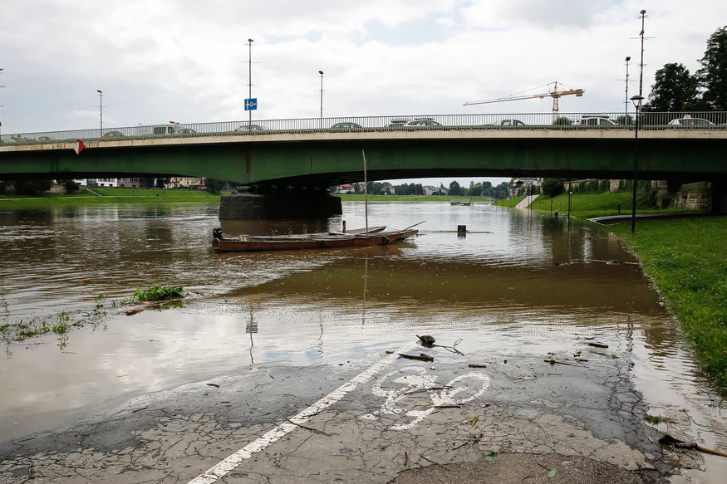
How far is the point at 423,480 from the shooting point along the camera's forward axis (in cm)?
413

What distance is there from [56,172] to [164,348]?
46.4 metres

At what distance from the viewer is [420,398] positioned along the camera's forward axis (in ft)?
19.2

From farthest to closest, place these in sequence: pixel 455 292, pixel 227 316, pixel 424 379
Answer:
1. pixel 455 292
2. pixel 227 316
3. pixel 424 379

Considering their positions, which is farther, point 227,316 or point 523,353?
point 227,316

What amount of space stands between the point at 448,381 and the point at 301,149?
35.6 metres

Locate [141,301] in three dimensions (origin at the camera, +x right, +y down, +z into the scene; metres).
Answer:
(-4.76, 1.28, 11.99)

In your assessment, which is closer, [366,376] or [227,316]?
[366,376]

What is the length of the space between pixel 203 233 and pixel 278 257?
14.5m

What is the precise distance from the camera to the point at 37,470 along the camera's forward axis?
4348mm

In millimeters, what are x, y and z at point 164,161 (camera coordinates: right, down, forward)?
(-15810, -6426, 44451)

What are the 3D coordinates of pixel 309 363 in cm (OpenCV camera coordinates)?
(-72, 161, 738)

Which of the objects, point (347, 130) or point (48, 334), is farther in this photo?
point (347, 130)

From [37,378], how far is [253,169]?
3623 cm

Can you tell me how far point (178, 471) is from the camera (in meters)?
4.28

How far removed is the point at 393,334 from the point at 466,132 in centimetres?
2817

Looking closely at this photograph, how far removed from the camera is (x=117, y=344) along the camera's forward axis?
8434mm

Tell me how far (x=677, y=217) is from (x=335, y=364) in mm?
38088

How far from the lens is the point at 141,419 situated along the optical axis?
538 centimetres

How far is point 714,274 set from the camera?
42.5ft

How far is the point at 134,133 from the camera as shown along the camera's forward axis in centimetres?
4380

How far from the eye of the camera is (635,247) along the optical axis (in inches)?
947

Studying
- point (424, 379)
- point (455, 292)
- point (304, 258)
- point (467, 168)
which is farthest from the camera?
point (467, 168)
